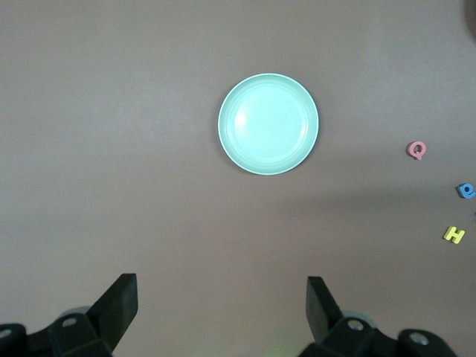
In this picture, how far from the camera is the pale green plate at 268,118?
~59.1 centimetres
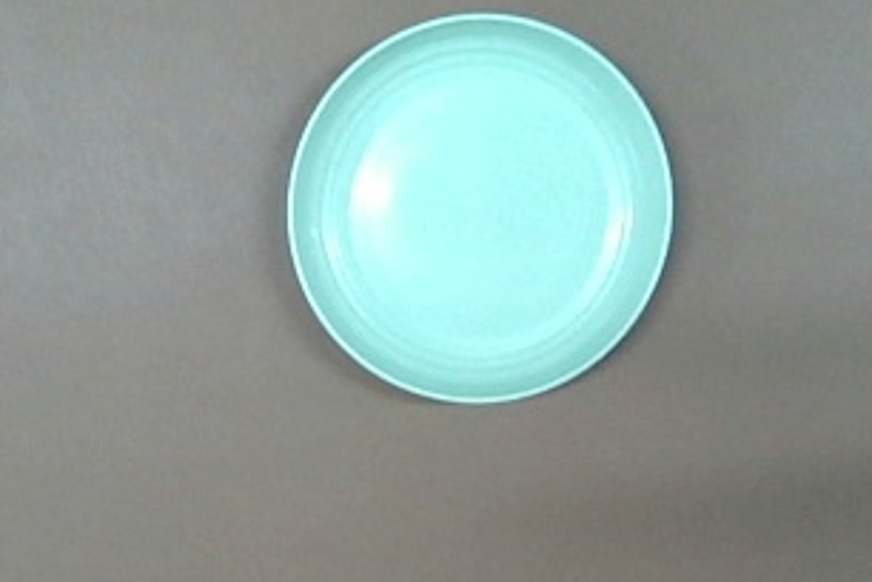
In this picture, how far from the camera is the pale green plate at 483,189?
~59.2 centimetres
